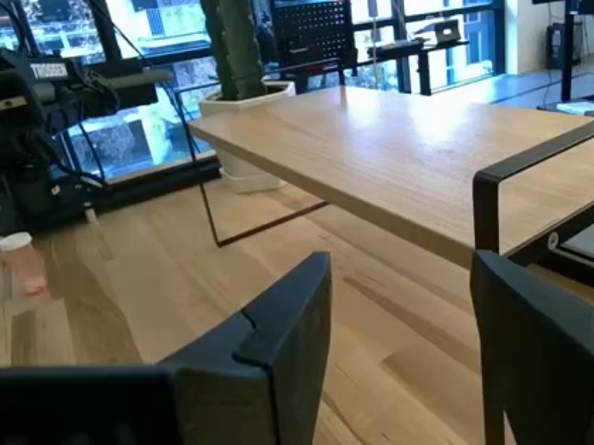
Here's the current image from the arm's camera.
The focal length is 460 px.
Question: What's the physical length of the pink bottle @ <23, 261>? Answer in cm.
Answer: 6.6cm

